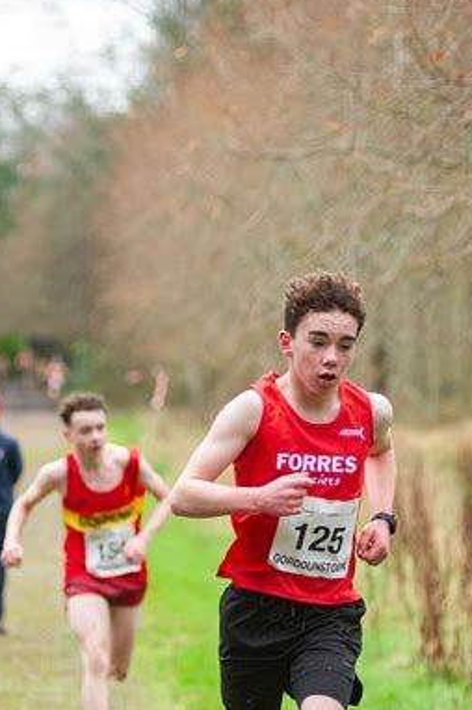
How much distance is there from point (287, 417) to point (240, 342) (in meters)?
35.5

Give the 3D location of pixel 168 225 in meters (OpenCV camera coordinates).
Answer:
(-1.25, -2.38, 60.84)

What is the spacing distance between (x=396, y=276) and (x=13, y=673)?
5.07 metres

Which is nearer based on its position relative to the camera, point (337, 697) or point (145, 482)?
point (337, 697)

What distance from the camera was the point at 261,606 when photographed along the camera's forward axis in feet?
35.9

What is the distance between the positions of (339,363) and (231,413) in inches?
15.4

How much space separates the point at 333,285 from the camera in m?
10.7

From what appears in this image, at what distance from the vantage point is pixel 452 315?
145ft

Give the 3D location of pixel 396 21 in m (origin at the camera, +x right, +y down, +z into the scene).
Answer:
(1.09, -2.25, 22.34)

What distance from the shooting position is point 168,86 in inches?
2641

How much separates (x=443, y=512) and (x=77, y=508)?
18.6 meters

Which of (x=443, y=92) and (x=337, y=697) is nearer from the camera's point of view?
(x=337, y=697)

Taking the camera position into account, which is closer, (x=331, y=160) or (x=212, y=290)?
(x=331, y=160)

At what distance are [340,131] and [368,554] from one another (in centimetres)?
1199

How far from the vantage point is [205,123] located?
46157 millimetres

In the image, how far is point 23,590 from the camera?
109 ft

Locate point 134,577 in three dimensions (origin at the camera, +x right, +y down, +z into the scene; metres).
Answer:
(-0.54, 1.19, 17.62)

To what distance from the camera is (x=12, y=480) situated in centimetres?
2804

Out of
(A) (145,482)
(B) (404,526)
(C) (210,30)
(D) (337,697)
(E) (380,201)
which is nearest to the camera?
(D) (337,697)

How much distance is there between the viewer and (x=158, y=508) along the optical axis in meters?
17.2

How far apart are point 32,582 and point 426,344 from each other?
501 inches

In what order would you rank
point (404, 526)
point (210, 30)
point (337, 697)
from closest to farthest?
point (337, 697) → point (404, 526) → point (210, 30)

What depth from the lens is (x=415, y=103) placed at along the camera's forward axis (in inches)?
910
